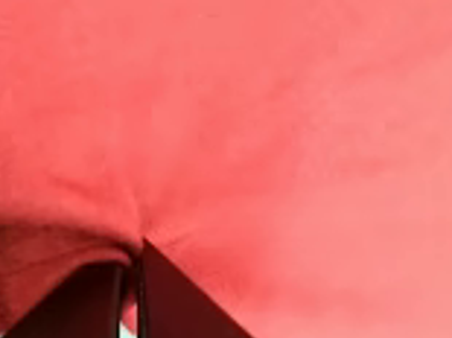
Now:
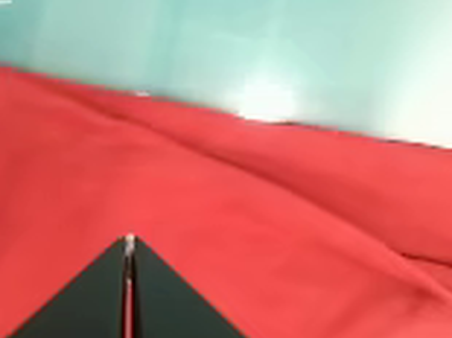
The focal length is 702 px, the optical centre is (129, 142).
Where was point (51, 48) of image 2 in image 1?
out of view
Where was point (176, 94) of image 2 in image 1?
out of view
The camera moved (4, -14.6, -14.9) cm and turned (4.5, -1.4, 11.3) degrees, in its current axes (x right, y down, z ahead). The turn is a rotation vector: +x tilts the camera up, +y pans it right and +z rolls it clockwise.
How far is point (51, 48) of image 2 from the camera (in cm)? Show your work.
Match in image 1: out of view, so can't triangulate
Depth ≈ 28.8 cm
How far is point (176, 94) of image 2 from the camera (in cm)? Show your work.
Match in image 1: out of view, so can't triangulate
Depth ≈ 32.3 cm
